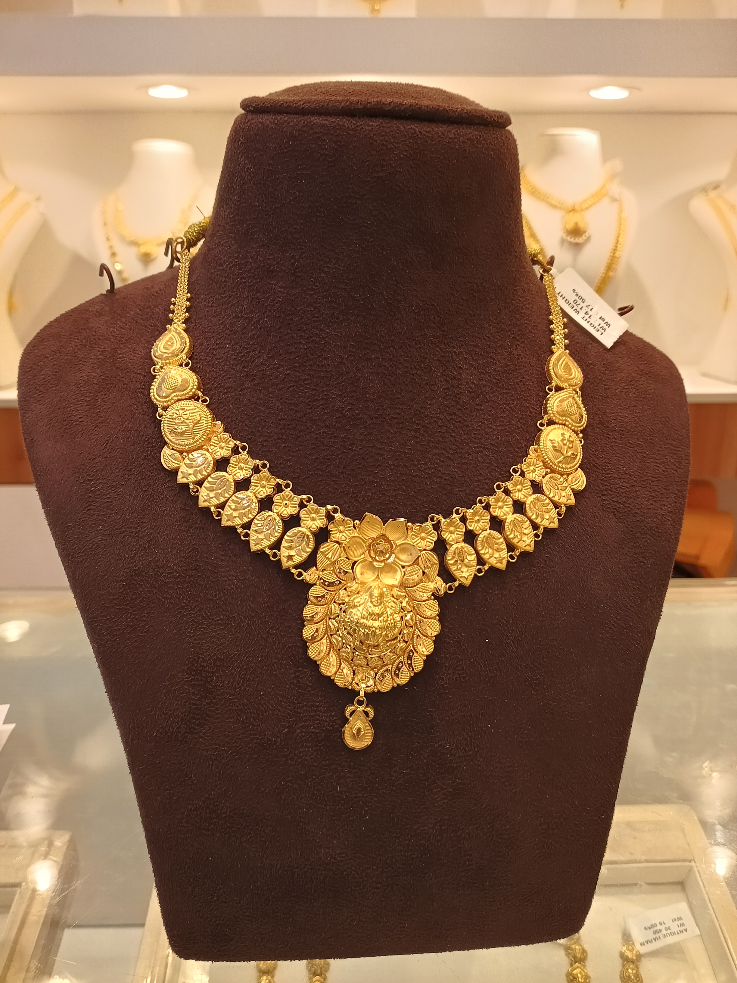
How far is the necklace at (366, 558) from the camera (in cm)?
29.0
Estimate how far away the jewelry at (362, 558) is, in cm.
29.0
